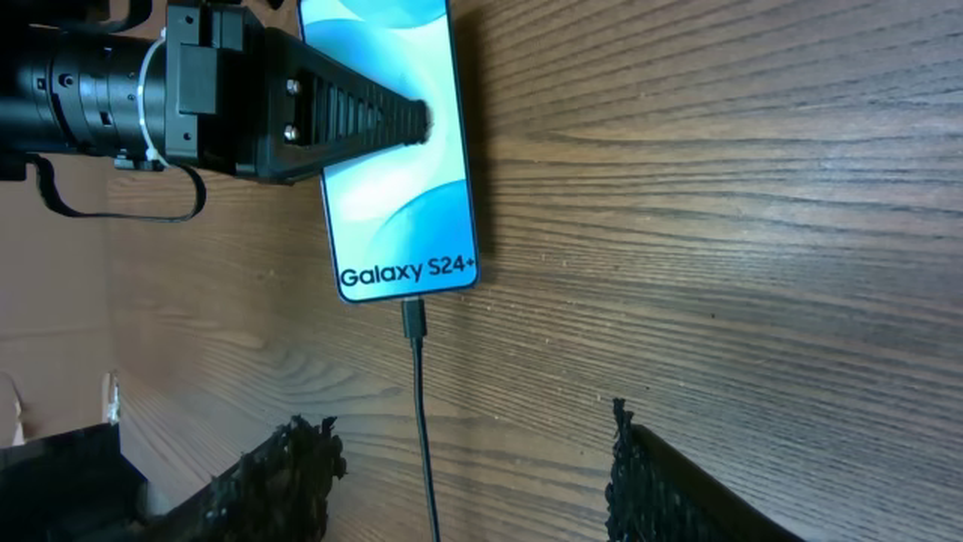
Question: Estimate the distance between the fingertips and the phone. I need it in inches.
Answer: 6.9 inches

